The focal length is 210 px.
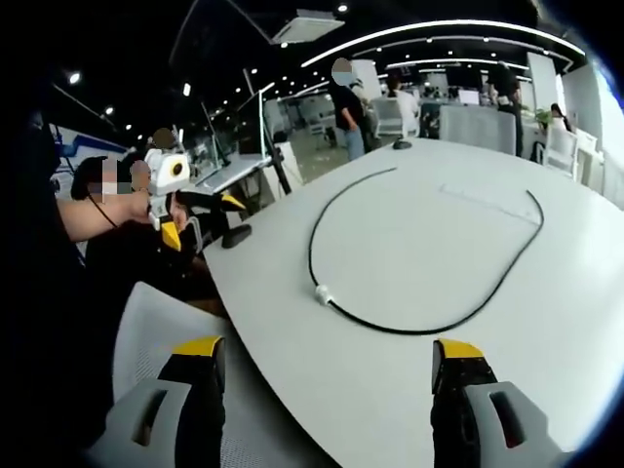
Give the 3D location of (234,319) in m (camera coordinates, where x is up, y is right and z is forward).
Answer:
(-0.139, -0.157, 0.330)

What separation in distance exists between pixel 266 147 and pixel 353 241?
0.560m

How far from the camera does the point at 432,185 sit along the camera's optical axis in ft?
1.702

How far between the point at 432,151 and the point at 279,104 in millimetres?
4962

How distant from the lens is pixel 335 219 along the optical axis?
0.501 meters

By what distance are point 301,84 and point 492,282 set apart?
5845mm

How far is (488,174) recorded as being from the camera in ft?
1.642

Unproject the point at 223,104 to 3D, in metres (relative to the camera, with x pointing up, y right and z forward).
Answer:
(3.255, -2.315, 3.679)

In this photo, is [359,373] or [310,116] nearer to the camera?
[359,373]

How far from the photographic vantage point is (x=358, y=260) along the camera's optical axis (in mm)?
371

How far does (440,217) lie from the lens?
0.401 metres

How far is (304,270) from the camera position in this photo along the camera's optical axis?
0.388 meters

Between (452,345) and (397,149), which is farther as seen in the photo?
(397,149)

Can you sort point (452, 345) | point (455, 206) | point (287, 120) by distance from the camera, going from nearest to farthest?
point (452, 345), point (455, 206), point (287, 120)

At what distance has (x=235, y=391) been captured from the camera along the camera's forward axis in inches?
8.73

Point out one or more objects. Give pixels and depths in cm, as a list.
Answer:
- gland (322, 292): 31.1 cm

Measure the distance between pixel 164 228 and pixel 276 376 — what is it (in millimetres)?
286

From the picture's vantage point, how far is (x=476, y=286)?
0.251m
